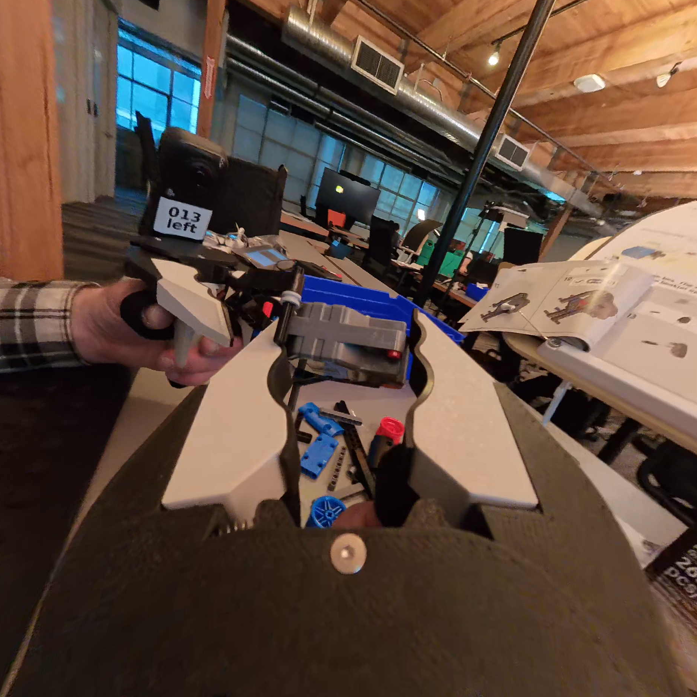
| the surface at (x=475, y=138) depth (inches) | 188.9 |
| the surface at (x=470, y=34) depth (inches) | 126.4 |
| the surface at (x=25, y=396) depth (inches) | 9.7 |
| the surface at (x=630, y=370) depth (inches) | 10.9 |
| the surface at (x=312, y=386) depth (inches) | 16.9 |
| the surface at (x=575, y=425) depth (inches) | 70.8 |
